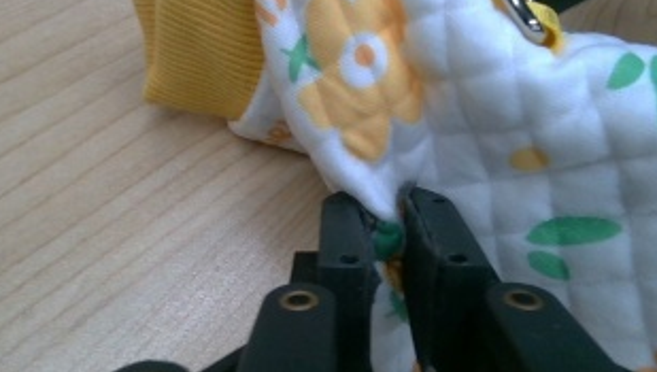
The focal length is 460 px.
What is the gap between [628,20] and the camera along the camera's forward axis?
0.658 feet

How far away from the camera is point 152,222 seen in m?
0.11

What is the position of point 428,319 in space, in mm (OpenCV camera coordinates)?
(17, 22, 76)

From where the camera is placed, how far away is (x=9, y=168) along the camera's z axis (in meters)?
0.11

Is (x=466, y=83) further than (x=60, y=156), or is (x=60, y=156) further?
(x=60, y=156)

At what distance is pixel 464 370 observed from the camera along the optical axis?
0.246 ft

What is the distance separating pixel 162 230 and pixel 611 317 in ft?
0.32

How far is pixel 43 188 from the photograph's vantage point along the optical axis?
0.11m

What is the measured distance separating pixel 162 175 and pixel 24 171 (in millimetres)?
32

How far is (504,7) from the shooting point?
8.7cm

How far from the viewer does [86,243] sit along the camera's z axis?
0.11 meters

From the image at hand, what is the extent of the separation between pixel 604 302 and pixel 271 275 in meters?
0.07

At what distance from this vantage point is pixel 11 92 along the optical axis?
122mm

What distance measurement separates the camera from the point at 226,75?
0.11 metres

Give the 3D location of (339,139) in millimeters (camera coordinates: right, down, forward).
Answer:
(2, -9, 92)

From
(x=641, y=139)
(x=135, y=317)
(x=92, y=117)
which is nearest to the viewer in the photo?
(x=641, y=139)

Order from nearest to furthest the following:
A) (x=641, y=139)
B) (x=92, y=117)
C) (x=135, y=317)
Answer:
1. (x=641, y=139)
2. (x=135, y=317)
3. (x=92, y=117)

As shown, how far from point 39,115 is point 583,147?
128 mm

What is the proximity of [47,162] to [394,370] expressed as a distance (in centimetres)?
9.6

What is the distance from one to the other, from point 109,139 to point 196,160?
0.02 meters

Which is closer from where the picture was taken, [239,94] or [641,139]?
[641,139]

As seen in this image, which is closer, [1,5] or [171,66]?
[171,66]

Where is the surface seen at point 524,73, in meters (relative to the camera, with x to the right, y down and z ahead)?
(0.036, -0.021, 0.084)
